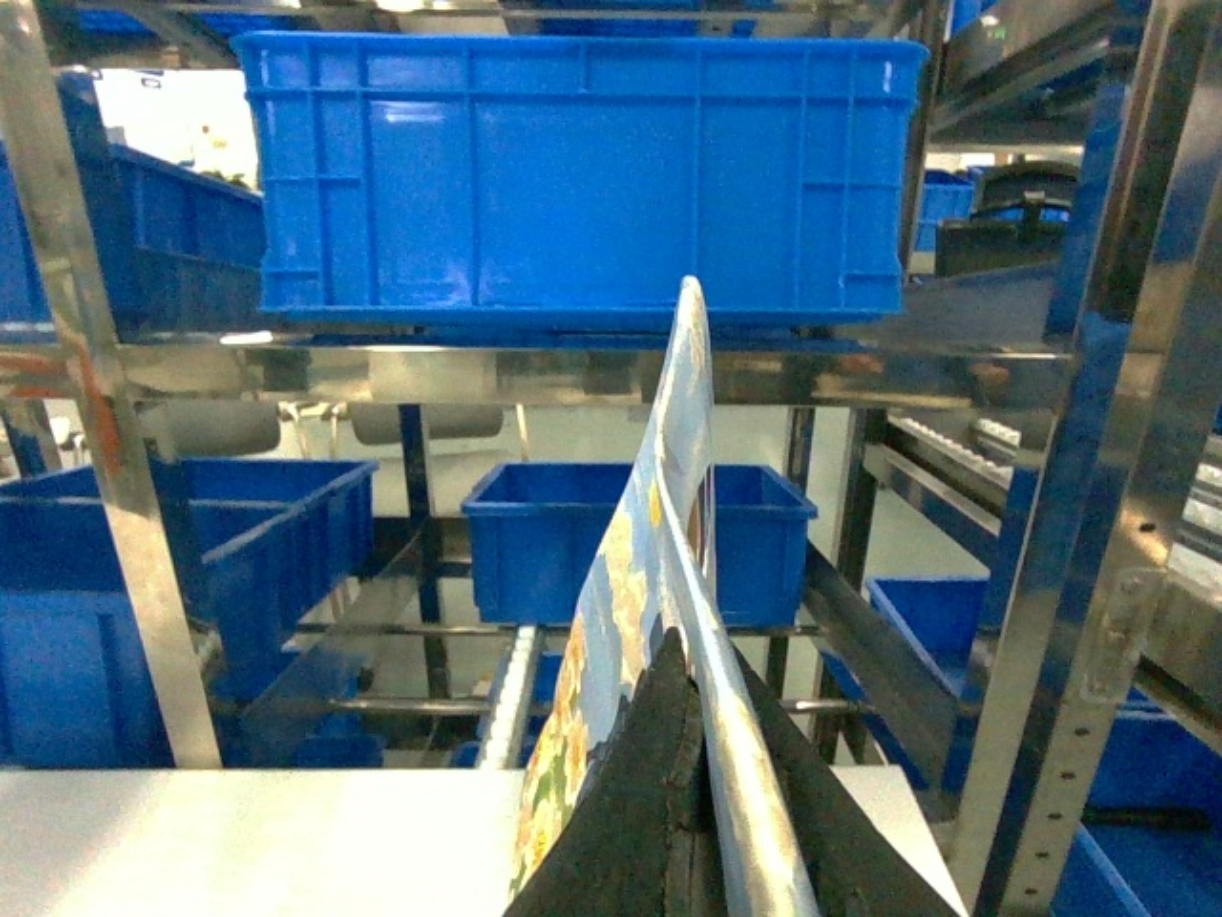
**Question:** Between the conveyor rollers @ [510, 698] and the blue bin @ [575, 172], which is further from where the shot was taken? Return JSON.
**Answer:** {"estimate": "conveyor rollers"}

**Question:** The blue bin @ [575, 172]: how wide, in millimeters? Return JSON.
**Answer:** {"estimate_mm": 170}

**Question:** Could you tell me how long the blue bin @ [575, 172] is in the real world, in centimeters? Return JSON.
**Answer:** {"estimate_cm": 38.7}

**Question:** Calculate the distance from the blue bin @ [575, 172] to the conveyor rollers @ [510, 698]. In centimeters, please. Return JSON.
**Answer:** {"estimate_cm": 58.4}

